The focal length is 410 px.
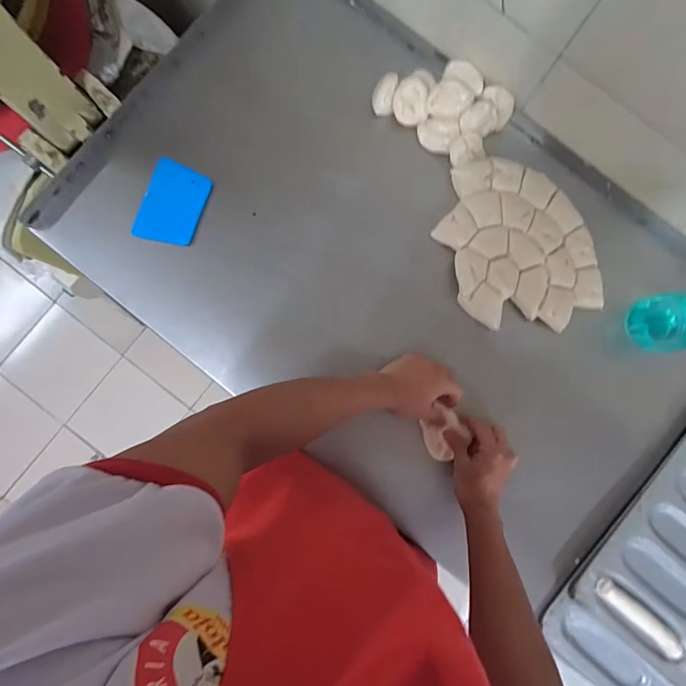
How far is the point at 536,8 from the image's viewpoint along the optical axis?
50.1cm

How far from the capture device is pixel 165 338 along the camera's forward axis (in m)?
0.614

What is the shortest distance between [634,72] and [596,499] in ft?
1.892

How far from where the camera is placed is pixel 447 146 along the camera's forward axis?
2.063ft

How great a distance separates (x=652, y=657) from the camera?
57.7 cm

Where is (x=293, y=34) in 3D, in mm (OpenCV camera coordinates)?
(-79, -486, 648)

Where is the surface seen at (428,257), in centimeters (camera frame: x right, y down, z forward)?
(13.3, -13.2, 63.6)

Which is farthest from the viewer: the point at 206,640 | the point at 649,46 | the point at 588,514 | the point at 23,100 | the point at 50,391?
the point at 50,391

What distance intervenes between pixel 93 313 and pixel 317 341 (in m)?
1.112

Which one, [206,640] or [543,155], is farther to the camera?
[543,155]

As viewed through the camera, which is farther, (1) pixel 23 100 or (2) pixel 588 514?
(2) pixel 588 514

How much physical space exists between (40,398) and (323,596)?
1.567m

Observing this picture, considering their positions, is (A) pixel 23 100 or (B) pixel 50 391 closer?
(A) pixel 23 100

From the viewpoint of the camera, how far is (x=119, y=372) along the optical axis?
1.423m

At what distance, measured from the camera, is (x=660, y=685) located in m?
0.576

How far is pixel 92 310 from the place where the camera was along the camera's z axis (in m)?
1.378

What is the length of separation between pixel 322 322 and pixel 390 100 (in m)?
0.355

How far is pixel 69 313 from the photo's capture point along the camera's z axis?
54.86 inches

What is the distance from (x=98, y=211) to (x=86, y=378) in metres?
1.012

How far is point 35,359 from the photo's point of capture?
56.13 inches

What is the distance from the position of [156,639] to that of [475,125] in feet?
2.294

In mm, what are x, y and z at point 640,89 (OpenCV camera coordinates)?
(354, -300, 488)

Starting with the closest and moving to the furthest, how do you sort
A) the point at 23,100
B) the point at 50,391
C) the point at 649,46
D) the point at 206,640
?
the point at 206,640 → the point at 649,46 → the point at 23,100 → the point at 50,391
